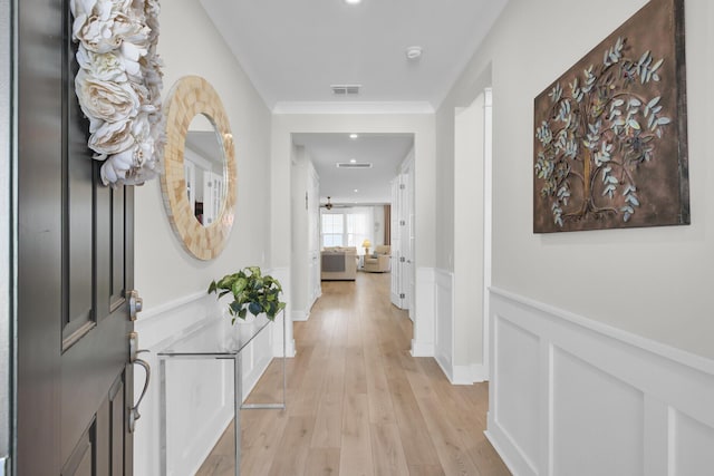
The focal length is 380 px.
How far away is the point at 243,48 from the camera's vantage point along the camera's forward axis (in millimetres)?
2551

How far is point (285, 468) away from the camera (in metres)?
1.94

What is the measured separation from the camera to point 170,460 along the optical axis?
1.66 metres

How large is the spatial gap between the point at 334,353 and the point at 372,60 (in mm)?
2684

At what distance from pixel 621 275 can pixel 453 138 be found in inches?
84.2

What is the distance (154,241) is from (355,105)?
8.49 ft

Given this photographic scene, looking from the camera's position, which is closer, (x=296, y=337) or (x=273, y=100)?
(x=273, y=100)

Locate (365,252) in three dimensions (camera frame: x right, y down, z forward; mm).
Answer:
(313, 542, 14180)

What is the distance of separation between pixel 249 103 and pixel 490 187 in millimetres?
2018

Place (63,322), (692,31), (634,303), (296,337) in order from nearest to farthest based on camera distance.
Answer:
1. (63,322)
2. (692,31)
3. (634,303)
4. (296,337)

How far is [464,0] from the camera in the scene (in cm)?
205

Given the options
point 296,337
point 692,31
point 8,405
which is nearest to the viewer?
point 8,405

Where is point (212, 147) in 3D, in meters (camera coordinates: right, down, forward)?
(-0.80, -0.50, 2.10)

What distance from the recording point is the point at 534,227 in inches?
65.1

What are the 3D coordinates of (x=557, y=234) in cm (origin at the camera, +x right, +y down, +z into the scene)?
(79, -1, 149)

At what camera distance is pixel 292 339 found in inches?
156

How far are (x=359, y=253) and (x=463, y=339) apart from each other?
1134 cm

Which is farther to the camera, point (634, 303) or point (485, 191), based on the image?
point (485, 191)

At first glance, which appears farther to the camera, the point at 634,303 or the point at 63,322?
the point at 634,303

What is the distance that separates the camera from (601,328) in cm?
121

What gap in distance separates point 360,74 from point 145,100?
2471 millimetres

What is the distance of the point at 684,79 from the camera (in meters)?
0.91

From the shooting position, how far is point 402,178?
5.71 m
